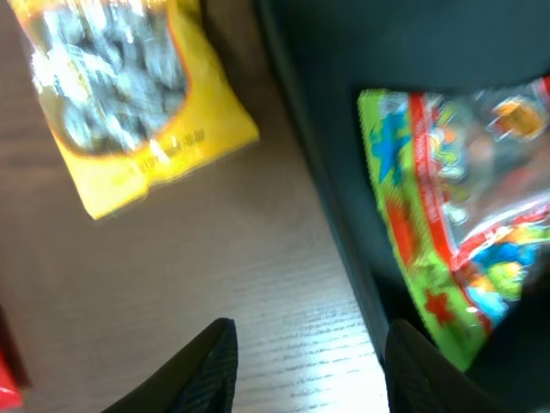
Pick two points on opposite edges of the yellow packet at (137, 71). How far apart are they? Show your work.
Real span ≈ 8.8 cm
Edge pixels: (44, 113), (207, 41)
Span in pixels = √((207 − 44)² + (113 − 41)²) = 178 px
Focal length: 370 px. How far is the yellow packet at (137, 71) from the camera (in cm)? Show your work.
Depth = focal length × real span / span in pixels = 370 × 8.8 / 178 = 18.3 cm
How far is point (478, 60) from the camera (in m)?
0.205
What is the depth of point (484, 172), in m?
0.182
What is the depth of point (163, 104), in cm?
17.5
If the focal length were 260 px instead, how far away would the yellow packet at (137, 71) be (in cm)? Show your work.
Depth = focal length × real span / span in pixels = 260 × 8.8 / 178 = 12.9 cm
